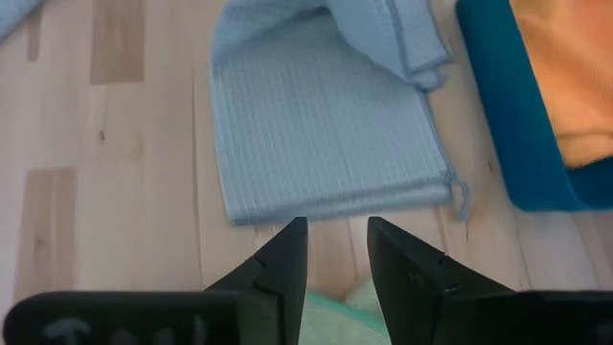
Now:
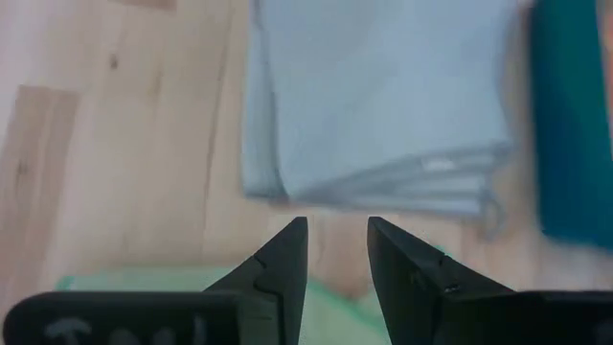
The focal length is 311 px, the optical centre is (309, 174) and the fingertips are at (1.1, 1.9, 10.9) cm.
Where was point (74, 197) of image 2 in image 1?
[85, 256]
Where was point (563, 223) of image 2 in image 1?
[530, 194]
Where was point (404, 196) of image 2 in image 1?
[377, 194]
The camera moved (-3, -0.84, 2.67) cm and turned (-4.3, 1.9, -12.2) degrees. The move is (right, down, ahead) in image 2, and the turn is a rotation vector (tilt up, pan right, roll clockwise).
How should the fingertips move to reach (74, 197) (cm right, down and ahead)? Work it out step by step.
Same point in image 1: (85, 256)
Lens distortion: small
Corrected for the turn = (85, 256) rotated by (4.3, -1.9, 12.2) degrees = (62, 183)
Shift in y = 183 − 197 = -14 px
Pixels from centre = 183 − 174 = 9 px
Depth = (focal length × move down − pixels from centre × move ahead) / shift = (311 × (-0.84) − 9 × 2.67) / (-14) = (-261.24 − 24.03) / (-14) = -285.27 / (-14) = 20.4 cm
Right of the camera ≈ -15.7 cm
Down from the camera ≈ 1.6 cm
Offset = (right, down, depth) − fingertips = (-15.7, 1.6, 20.4) − (1.1, 1.9, 10.9) = (-16.8, -0.3, 9.5) cm
Between the fingers? no
